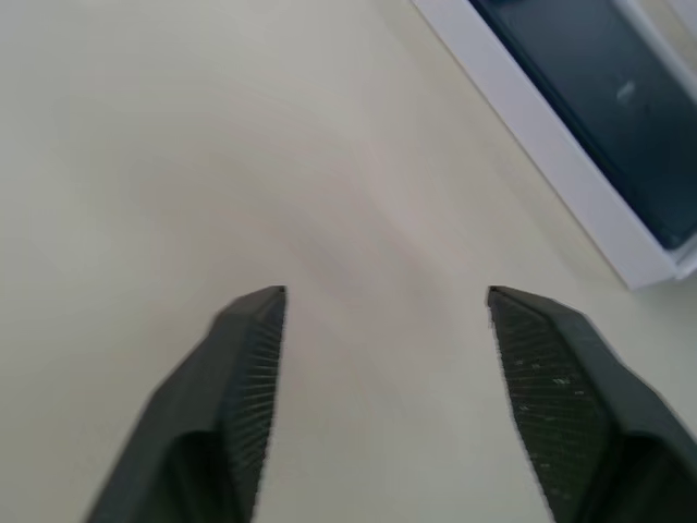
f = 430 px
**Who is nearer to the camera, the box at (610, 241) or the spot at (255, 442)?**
Should be the spot at (255, 442).

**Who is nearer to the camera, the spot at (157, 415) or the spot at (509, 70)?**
Should be the spot at (157, 415).

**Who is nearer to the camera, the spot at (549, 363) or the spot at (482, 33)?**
Should be the spot at (549, 363).

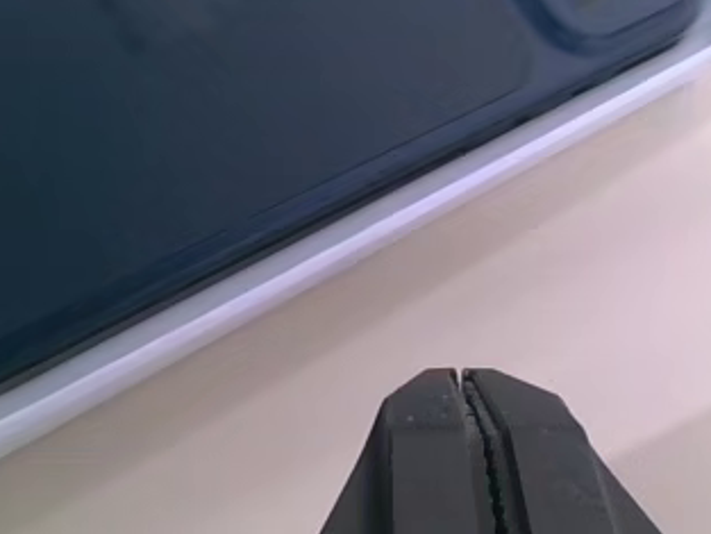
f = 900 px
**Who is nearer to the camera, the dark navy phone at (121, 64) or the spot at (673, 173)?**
Should be the dark navy phone at (121, 64).

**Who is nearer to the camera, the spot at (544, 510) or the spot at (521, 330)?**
Should be the spot at (544, 510).

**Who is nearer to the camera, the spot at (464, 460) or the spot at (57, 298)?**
Should be the spot at (464, 460).

